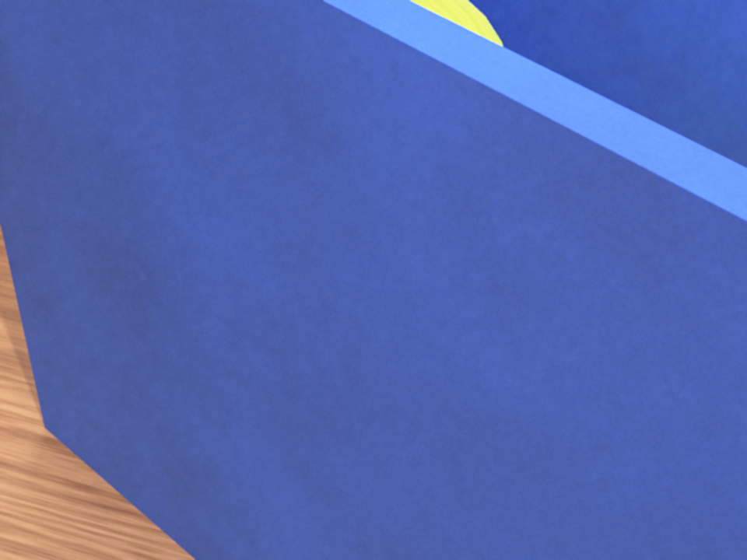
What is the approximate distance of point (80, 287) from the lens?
0.292 m

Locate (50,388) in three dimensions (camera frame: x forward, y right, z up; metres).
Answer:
(0.349, -0.107, -0.036)

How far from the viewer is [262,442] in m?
0.267

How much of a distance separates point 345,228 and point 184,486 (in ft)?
0.481

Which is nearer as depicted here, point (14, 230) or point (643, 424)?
point (643, 424)

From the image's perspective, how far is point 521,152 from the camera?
16.0 centimetres

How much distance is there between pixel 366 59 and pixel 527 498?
0.297ft

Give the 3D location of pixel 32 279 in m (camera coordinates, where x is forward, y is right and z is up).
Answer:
(0.311, -0.101, 0.000)

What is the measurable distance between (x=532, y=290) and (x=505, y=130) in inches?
1.14

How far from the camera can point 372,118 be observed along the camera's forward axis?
178mm

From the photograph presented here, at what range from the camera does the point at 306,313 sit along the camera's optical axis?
0.223 meters

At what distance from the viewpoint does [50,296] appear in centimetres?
30.9

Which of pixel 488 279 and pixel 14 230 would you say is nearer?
pixel 488 279

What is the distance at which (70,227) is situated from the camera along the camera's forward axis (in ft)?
0.907

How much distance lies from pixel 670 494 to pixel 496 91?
0.244 feet

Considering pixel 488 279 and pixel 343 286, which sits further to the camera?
pixel 343 286

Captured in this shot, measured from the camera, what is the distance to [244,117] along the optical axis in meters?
0.201

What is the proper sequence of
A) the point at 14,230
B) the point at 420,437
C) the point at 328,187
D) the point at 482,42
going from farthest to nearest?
the point at 14,230 > the point at 420,437 > the point at 328,187 > the point at 482,42

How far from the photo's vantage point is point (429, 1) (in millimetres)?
285

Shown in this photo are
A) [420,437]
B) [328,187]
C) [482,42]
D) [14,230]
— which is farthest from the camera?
[14,230]

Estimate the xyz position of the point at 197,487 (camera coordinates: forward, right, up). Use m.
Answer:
(0.310, -0.052, -0.061)

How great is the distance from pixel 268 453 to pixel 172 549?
0.314 ft

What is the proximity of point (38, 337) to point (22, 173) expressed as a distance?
2.84 inches
